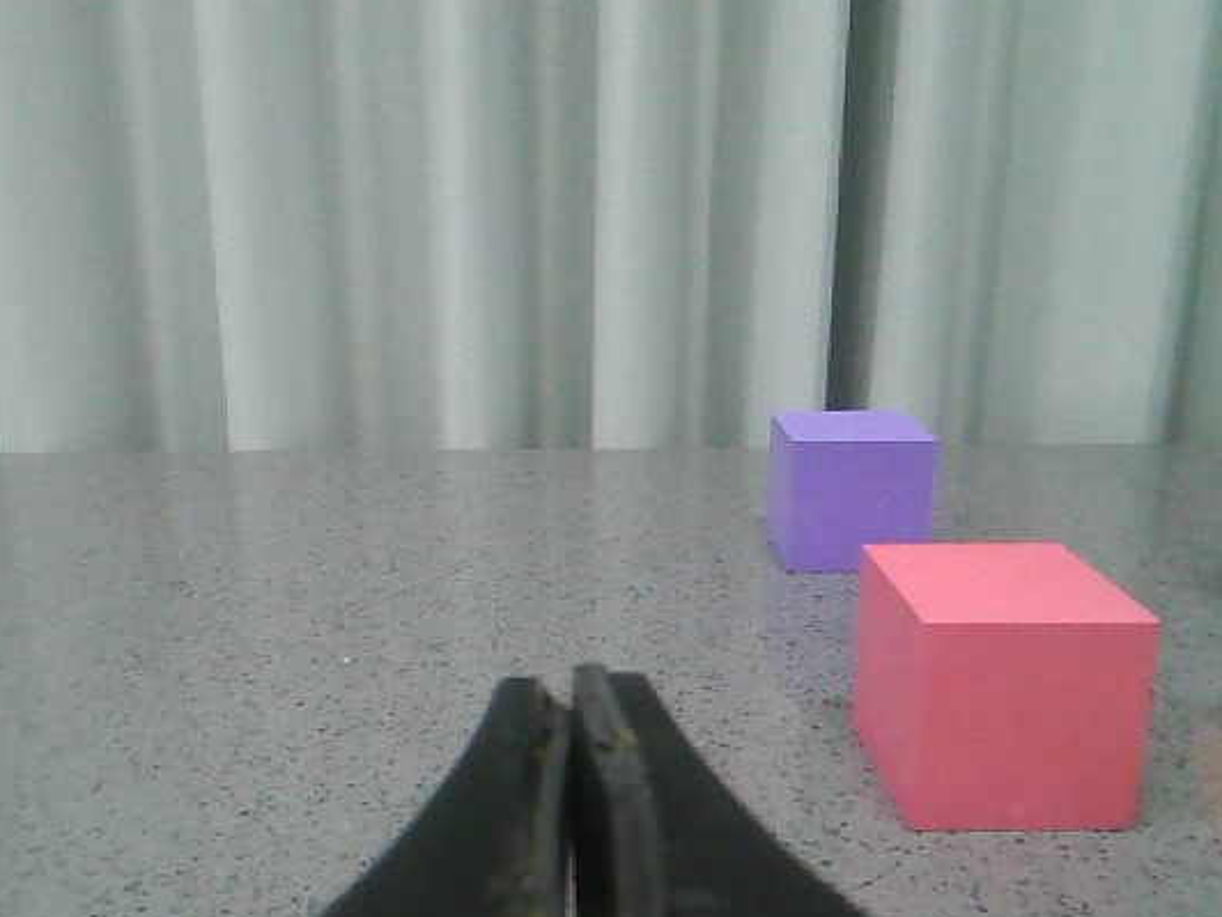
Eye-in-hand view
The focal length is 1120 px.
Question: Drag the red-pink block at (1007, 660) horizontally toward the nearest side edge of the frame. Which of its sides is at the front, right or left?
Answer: right

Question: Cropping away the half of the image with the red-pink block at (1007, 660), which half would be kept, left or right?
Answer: left

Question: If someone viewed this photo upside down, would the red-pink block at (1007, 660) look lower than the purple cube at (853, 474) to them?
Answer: no

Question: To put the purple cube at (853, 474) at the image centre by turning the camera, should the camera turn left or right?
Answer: right

